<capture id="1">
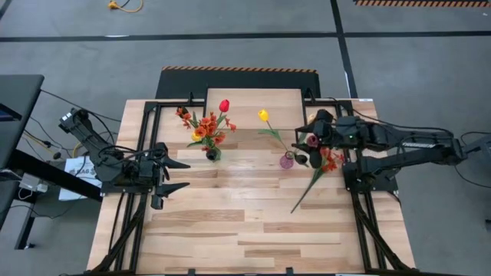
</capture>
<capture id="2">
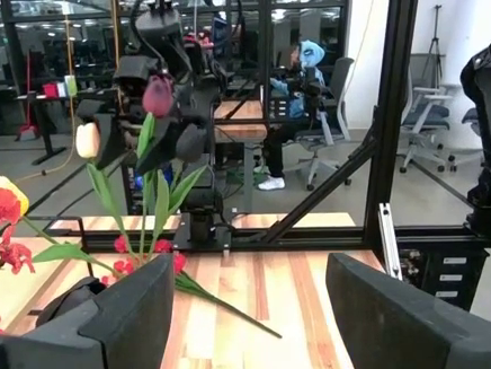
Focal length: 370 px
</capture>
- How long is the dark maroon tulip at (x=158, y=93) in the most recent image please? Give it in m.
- About 0.050 meters
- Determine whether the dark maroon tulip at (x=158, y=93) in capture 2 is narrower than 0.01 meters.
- No
